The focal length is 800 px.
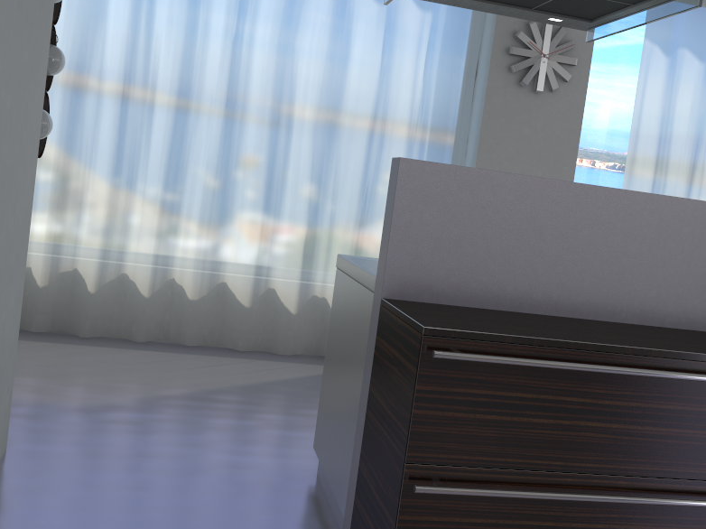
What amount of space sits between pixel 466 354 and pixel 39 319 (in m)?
3.83

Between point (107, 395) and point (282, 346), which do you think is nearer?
point (107, 395)

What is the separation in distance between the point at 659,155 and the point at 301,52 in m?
2.75

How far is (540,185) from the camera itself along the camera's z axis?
2.59m

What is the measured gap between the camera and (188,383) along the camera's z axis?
4.47 m

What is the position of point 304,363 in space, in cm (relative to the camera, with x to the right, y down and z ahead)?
(-32, 65, 534)

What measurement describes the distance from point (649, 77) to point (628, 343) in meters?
4.16

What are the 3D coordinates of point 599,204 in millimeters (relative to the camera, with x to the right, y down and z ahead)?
(818, -199, 2640)

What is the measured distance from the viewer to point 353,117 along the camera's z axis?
17.8 feet

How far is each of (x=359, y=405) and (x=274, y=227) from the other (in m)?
2.91

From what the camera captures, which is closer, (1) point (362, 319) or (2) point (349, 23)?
(1) point (362, 319)

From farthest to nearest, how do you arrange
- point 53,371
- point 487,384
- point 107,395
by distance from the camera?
1. point 53,371
2. point 107,395
3. point 487,384

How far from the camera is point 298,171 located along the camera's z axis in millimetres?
5377

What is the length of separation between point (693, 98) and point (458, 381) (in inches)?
183

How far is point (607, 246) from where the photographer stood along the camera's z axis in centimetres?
266

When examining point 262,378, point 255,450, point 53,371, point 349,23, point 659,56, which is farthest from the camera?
point 659,56

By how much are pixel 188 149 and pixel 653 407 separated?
3751mm

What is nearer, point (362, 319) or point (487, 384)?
point (487, 384)

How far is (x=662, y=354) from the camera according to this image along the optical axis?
7.27ft

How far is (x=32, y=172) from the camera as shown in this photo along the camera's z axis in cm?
298

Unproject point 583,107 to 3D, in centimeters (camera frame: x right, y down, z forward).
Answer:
(164, -111, 565)

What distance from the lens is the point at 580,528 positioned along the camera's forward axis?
2.23 metres

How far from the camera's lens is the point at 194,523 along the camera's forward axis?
8.95 feet
